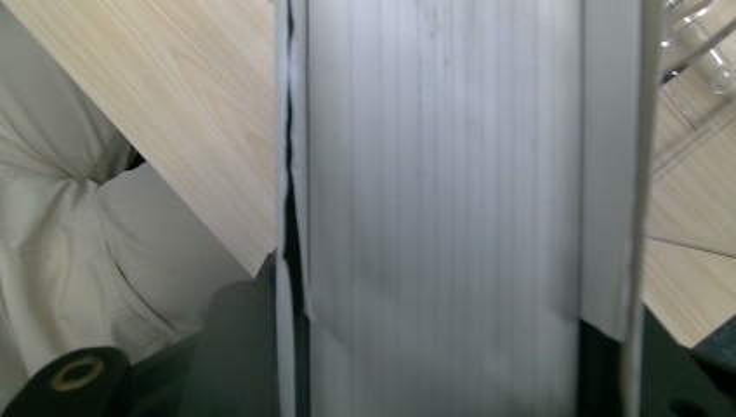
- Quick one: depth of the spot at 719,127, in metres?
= 0.264
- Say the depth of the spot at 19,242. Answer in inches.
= 13.1
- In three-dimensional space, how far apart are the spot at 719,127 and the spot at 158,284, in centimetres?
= 47.7
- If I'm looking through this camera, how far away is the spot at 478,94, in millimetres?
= 64
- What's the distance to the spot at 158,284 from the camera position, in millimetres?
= 362
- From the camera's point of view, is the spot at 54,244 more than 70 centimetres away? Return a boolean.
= False
